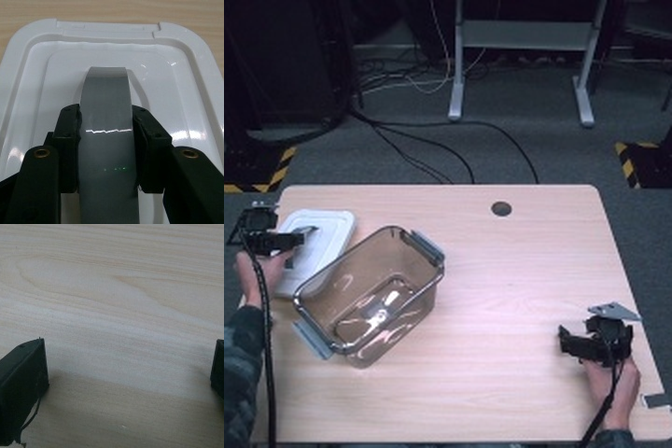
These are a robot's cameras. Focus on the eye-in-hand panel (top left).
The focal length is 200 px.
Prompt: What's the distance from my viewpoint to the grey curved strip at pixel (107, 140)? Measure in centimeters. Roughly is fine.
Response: 9 centimeters.

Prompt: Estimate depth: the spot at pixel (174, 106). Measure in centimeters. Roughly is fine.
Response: 19 centimeters.

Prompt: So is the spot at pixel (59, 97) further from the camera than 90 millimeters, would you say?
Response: Yes.

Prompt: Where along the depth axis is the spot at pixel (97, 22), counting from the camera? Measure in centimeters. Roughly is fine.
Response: 22 centimeters.

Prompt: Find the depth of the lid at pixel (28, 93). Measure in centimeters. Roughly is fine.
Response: 16 centimeters.

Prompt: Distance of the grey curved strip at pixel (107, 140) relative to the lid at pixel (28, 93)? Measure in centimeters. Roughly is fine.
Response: 10 centimeters.

